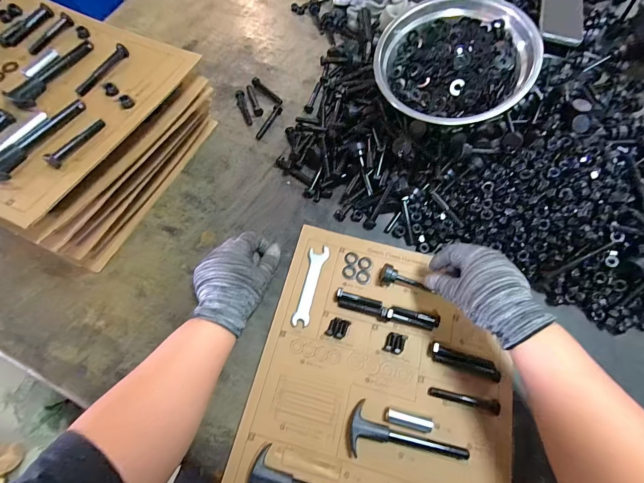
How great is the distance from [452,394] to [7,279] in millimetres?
617

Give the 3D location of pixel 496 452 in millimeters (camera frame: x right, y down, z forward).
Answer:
(192, 233, 351)

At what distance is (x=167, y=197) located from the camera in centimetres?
49.3

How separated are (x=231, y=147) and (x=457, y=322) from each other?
43.8cm

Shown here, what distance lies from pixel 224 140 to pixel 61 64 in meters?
0.23

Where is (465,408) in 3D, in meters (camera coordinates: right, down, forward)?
(0.168, 0.196, 0.372)

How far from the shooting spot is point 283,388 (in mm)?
382

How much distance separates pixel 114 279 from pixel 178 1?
626 millimetres

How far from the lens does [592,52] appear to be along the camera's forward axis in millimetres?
605

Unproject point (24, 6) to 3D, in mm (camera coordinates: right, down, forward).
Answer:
(-434, -343, 463)

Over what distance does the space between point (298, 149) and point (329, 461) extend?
426 mm

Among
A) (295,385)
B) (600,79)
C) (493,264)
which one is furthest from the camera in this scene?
(600,79)

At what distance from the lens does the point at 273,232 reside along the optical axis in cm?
47.3

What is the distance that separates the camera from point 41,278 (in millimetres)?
448

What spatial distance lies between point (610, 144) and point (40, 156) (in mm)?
751

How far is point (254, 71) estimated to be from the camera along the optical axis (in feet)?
1.99

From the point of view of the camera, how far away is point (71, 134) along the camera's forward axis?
14.47 inches

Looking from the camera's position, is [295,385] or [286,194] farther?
[286,194]

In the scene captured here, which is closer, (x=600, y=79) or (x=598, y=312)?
(x=598, y=312)

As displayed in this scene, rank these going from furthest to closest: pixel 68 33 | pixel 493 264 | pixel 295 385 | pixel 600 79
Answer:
pixel 600 79 → pixel 68 33 → pixel 295 385 → pixel 493 264

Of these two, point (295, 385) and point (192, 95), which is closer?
point (295, 385)

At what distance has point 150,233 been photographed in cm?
47.0

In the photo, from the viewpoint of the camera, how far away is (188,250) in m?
0.46
